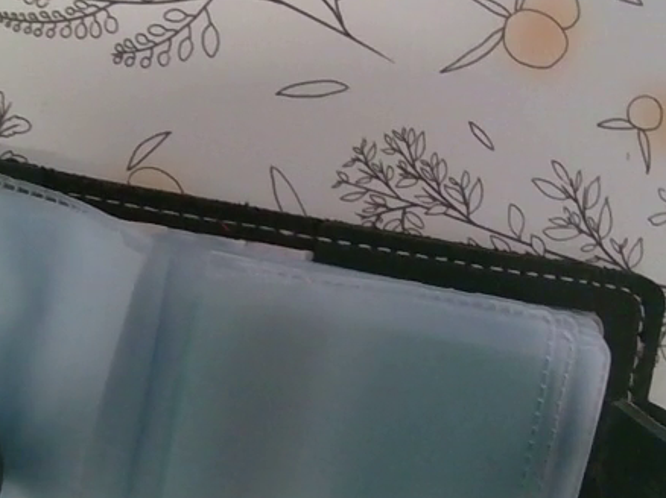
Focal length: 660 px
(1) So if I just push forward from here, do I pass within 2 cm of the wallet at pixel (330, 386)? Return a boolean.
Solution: true
